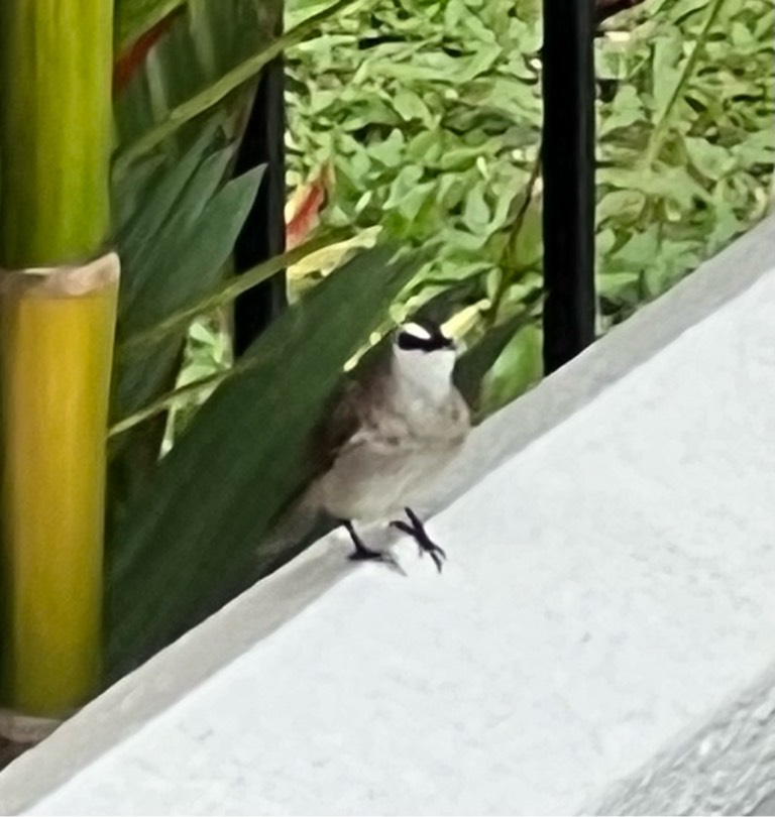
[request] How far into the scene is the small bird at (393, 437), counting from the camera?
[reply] approx. 53 in
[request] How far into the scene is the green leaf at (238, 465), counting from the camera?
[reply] approx. 54 in
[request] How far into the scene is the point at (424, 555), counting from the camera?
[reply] approx. 54 in
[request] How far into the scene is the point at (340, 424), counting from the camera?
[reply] approx. 53 in
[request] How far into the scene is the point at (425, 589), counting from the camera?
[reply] approx. 54 in
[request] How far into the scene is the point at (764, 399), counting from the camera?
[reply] approx. 59 in
